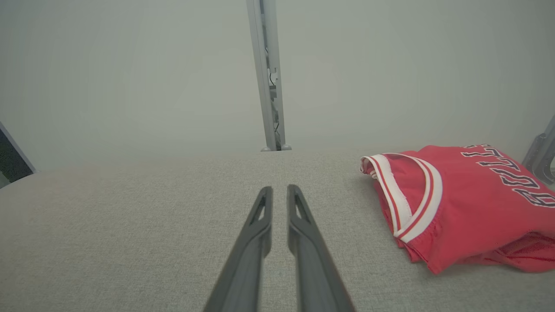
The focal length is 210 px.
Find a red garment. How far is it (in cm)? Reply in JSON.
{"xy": [459, 208], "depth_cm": 21.4}
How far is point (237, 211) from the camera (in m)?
0.30
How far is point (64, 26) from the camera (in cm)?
59.9
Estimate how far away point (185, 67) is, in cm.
65.6
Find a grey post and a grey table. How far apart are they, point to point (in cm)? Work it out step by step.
Grey post: at (264, 88), depth ≈ 68.6 cm
Grey table: at (108, 225), depth ≈ 30.4 cm
Difference in the image plane ≈ 40.3 cm
Depth difference = 68.6 − 30.4 = 38.2 cm
Distance = √(difference in the image plane² + depth difference²) = √(40.3² + 38.2²) = 55.5 cm
